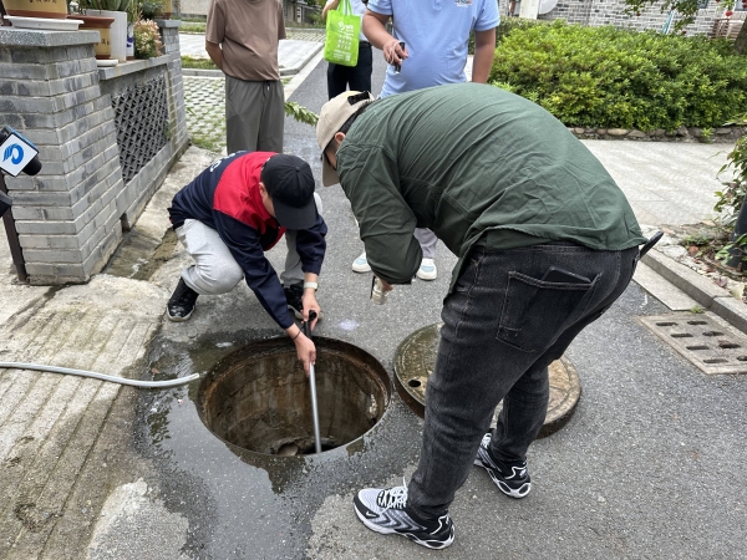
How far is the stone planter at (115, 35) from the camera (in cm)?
380.7
